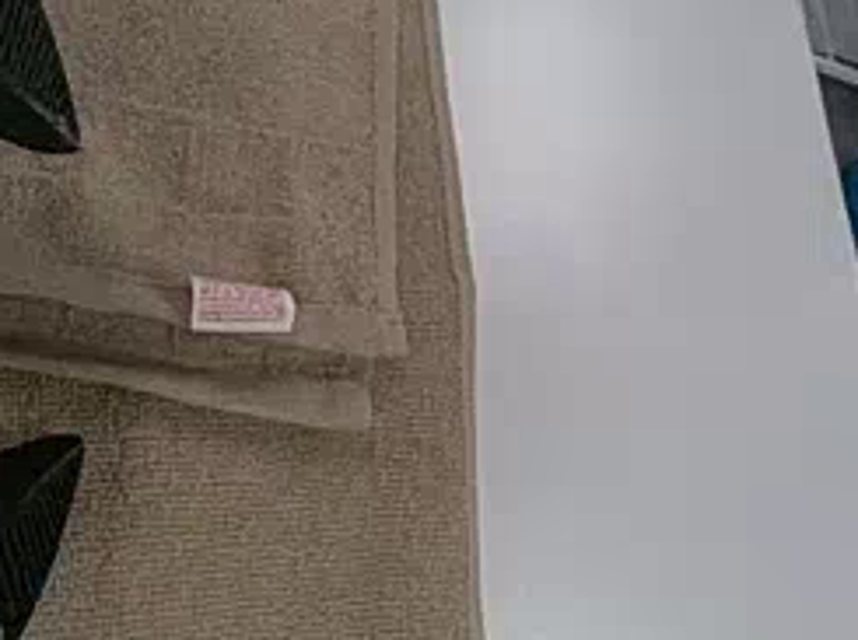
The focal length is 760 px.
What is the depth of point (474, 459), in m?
0.244
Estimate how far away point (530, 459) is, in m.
0.264
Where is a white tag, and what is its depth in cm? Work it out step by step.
Location: (243, 306)
Edges: (195, 303), (296, 313)
Apparent span = √((296 − 195)² + (313 − 303)²) = 101 px
True span ≈ 2.9 cm
Depth = focal length × true span / apparent span = 760 × 2.9 / 101 = 21.8 cm
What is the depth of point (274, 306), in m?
0.218
